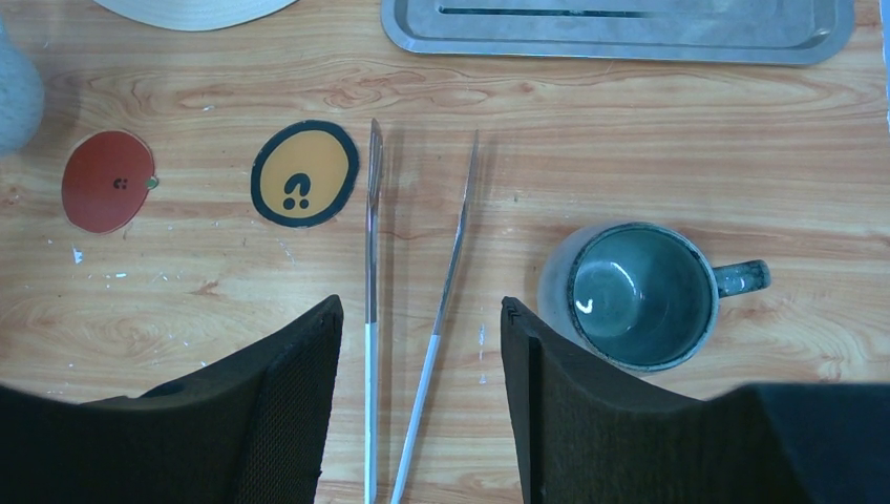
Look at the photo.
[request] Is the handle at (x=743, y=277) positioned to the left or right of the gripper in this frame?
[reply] right
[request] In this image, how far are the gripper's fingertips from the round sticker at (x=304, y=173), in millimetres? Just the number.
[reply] 243
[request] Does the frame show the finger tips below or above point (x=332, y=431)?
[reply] above
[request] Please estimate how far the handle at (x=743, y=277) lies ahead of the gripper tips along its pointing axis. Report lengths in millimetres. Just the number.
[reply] 67
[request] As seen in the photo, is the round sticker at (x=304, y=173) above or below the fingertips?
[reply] above
